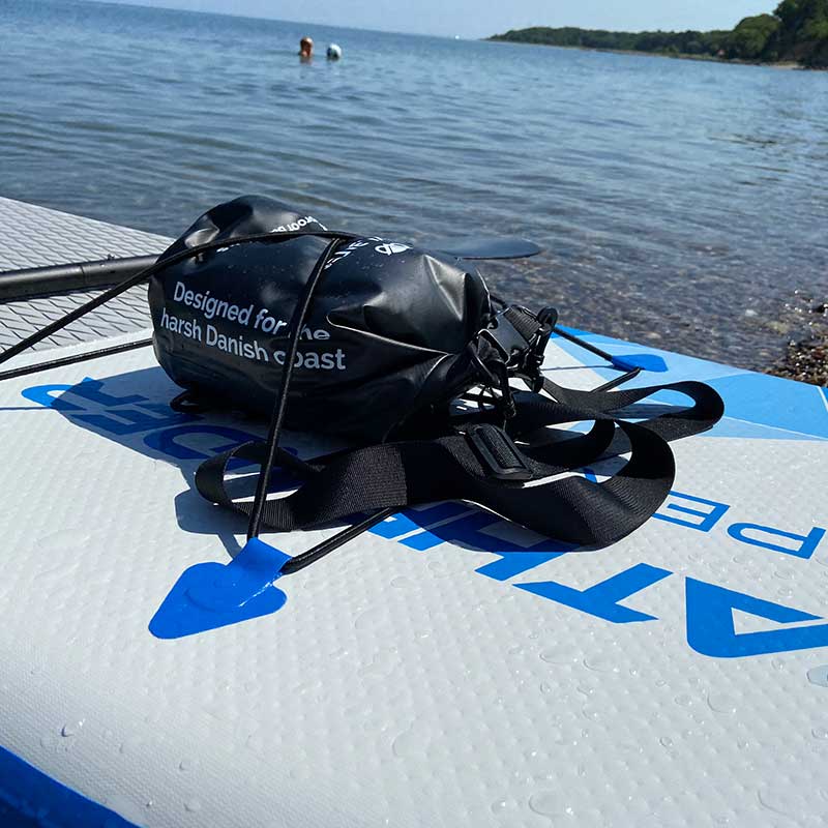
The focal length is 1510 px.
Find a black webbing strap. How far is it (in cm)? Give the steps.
Location: (481, 478)
Endpoints: (204, 495), (717, 416)
Size in the image = √((717 - 204)² + (495 - 416)²) = 519 px
True size ≈ 36.3 cm
Distance from the camera = focal length × true size / size in the image = 1510 × 36.3 / 519 = 105.6 cm
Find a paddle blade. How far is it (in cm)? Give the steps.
Location: (486, 247)
Endpoints: (421, 245), (541, 248)
Size in the image = √((541 - 421)² + (248 - 245)²) = 120 px
True size ≈ 11.2 cm
Distance from the camera = focal length × true size / size in the image = 1510 × 11.2 / 120 = 140.9 cm
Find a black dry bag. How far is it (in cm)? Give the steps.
Location: (345, 330)
Endpoints: (149, 293), (469, 352)
Size in the image = √((469 - 149)² + (352 - 293)²) = 325 px
True size ≈ 23.9 cm
Distance from the camera = focal length × true size / size in the image = 1510 × 23.9 / 325 = 111.0 cm
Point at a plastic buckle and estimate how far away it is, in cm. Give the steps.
Location: (498, 453)
Endpoints: (472, 425), (525, 481)
Size in the image = √((525 - 472)² + (481 - 425)²) = 77 px
True size ≈ 5.4 cm
Distance from the camera = focal length × true size / size in the image = 1510 × 5.4 / 77 = 105.9 cm
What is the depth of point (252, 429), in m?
1.180
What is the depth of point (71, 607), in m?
0.918
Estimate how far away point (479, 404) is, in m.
1.155
